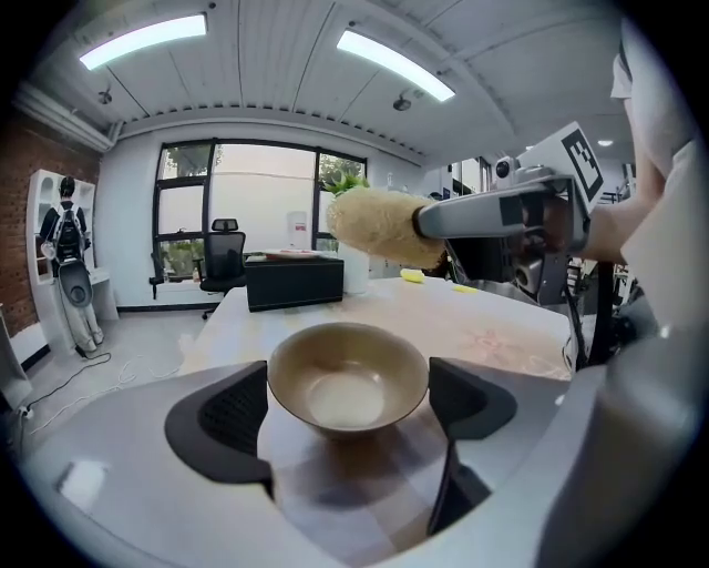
Could you estimate how far the spot at pixel <340, 142> is from the camera?
A: 1.17 metres
B: 2.47 metres
B
What depth does the camera see the spot at pixel <215, 149> at?
A: 1.01 metres
B: 1.85 metres
B
Can you measure the spot at pixel <360, 374> to the spot at pixel <281, 154>?
A: 3.40 metres
B: 1.07 metres
C: 0.60 metres
D: 1.91 metres
A
